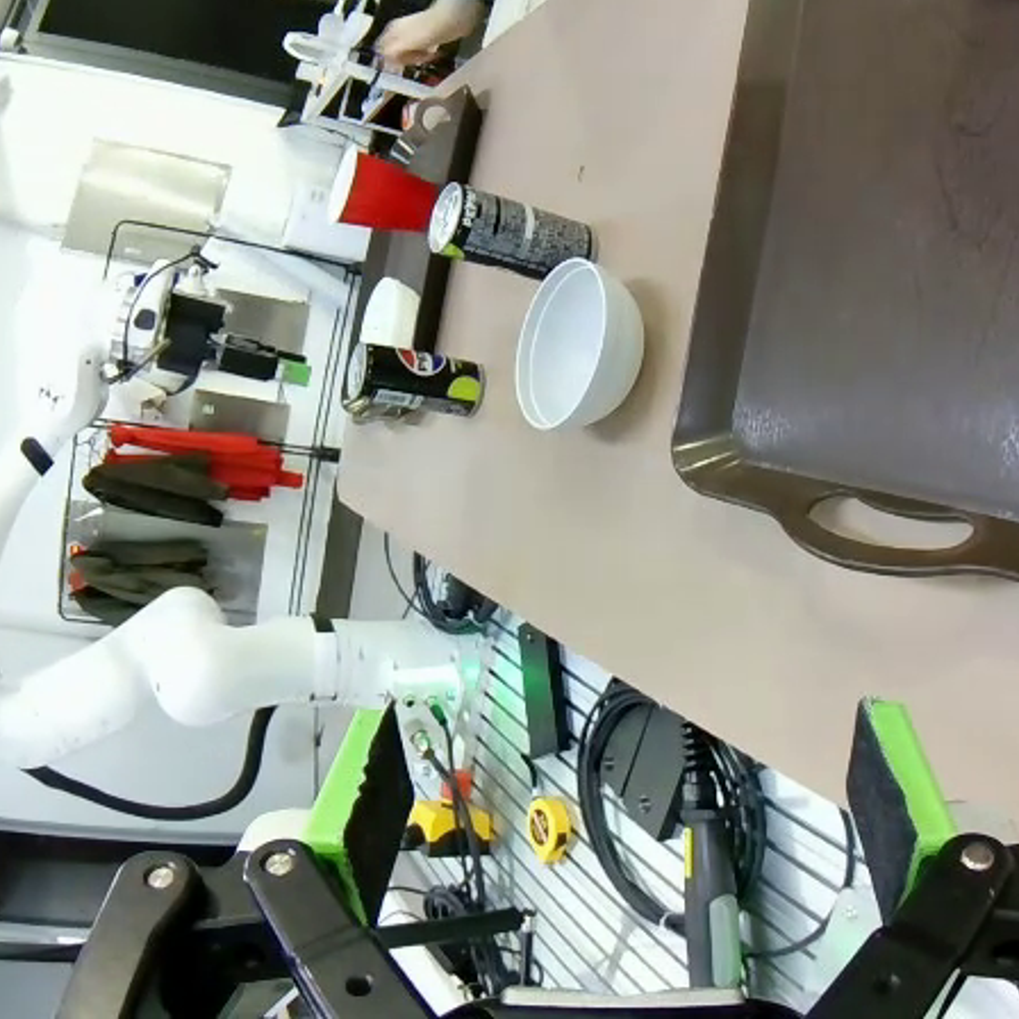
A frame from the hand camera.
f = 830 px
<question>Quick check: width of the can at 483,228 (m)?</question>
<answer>Roughly 0.047m.</answer>
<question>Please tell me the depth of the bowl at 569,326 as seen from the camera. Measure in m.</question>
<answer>Around 0.572m.</answer>
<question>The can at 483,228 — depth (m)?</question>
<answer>Roughly 0.544m.</answer>
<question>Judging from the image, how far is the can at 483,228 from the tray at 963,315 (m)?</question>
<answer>My estimate is 0.342m.</answer>
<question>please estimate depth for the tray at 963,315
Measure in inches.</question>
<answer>12.7in from the camera.</answer>
